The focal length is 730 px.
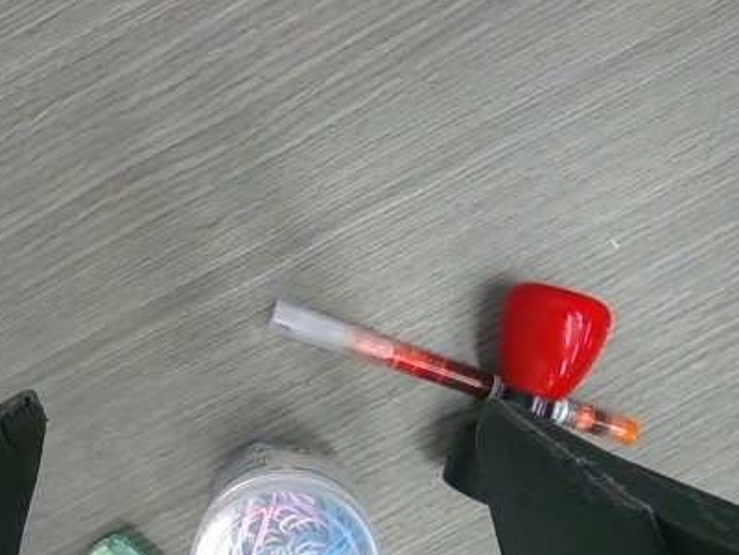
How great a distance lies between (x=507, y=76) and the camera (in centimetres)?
27.0

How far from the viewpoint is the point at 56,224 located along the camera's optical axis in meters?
0.250

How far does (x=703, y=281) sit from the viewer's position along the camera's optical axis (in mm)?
285

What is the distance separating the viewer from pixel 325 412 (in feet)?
0.876

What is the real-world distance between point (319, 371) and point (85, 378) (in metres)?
0.086

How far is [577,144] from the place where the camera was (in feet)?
0.903

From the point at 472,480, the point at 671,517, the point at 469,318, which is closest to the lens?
the point at 671,517

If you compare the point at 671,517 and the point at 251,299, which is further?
the point at 251,299

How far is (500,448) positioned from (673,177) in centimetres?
18.0

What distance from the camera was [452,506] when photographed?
0.276m

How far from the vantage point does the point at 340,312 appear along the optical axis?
10.48 inches

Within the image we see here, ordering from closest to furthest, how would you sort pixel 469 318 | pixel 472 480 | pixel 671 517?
pixel 671 517 → pixel 472 480 → pixel 469 318

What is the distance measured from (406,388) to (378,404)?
12 millimetres

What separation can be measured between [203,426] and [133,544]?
53 millimetres

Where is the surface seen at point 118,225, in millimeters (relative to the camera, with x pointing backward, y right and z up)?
(-253, -90, 19)

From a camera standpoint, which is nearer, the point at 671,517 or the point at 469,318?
the point at 671,517

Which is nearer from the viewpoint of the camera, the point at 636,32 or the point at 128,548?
the point at 128,548

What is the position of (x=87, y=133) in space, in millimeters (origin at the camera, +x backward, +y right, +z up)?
(-250, -100, 51)

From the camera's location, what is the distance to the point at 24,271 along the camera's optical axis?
0.817 ft

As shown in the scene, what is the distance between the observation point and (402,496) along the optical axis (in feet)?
0.896

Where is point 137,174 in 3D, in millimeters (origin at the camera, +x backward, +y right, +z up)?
(-253, -83, 37)

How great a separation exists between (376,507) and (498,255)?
10.5cm

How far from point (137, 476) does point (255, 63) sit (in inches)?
6.16
